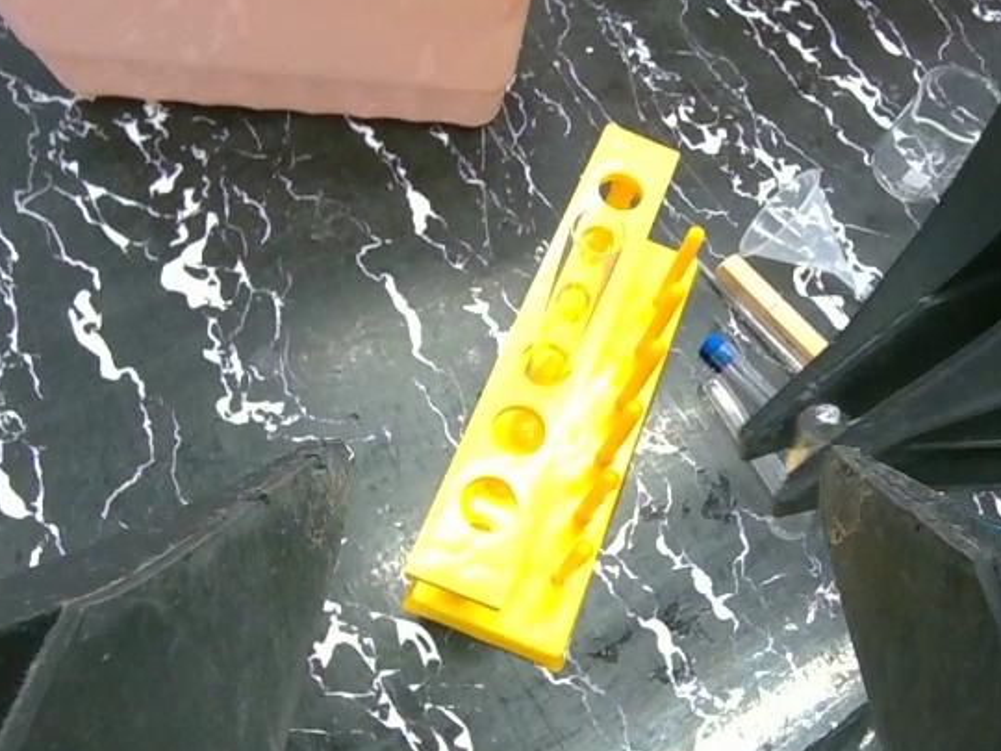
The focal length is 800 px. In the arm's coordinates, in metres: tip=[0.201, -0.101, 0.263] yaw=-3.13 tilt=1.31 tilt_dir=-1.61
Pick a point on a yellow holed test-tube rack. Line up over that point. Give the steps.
Yellow holed test-tube rack: at (501, 559)
Spot straight below the gripper: (497, 592)
Gap right in the picture ~ 0.001 m
Gap up in the picture ~ 0.012 m
Picture right, in the arm's axes = (cos(yaw), sin(yaw)) = (cos(-3.13), sin(-3.13)) = (-1.000, -0.012)
Picture up, in the arm's axes = (-sin(yaw), cos(yaw)) = (0.012, -1.000)
Move = gap right * picture right + gap up * picture up = 0.001 * (-1.000, -0.012) + 0.012 * (0.012, -1.000) = (-0.001, -0.012) m
Target = tip + move = (0.201, -0.101) + (-0.001, -0.012) = (0.200, -0.113) m
Length of the move = sqrt((-0.001)**2 + (-0.012)**2) = 0.012 m
Lined up before moving (within 0.02 m)? 0.012 < 0.02, so yes
